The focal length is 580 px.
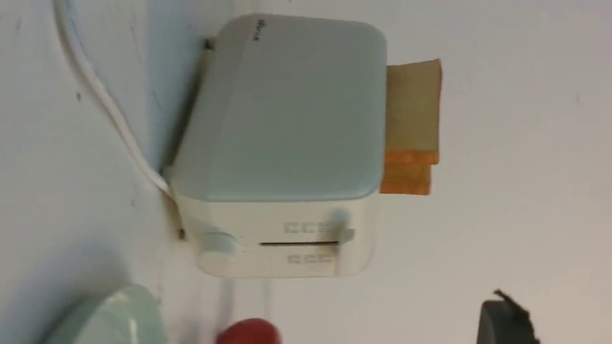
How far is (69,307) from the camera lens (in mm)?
335

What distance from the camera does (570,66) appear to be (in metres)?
0.71

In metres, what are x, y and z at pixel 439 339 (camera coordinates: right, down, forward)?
(0.192, 0.242, 0.812)

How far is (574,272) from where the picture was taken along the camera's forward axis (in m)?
0.75

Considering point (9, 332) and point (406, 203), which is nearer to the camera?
point (9, 332)

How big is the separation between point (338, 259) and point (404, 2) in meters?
0.41

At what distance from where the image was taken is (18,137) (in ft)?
0.90

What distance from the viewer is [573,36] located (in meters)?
0.71

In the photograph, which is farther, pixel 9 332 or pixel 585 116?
pixel 585 116

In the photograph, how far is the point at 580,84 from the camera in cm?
71.3

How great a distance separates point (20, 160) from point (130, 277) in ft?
0.56

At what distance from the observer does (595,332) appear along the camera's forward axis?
2.474 feet

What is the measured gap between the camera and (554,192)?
73.4 centimetres

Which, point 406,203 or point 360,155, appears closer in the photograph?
point 360,155

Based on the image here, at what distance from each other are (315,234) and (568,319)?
0.50 meters

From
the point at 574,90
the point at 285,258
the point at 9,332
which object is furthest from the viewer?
the point at 574,90

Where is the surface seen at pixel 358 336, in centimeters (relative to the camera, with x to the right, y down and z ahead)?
(7.6, 24.2, 83.7)

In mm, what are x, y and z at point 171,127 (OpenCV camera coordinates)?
(-109, -36, 482)

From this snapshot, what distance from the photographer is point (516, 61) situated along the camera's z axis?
720 mm

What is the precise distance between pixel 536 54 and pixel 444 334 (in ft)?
1.32

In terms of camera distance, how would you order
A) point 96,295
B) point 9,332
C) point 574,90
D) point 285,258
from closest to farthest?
point 9,332
point 96,295
point 285,258
point 574,90

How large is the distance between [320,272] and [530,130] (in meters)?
0.41

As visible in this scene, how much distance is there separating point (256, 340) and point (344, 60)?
11.58 inches
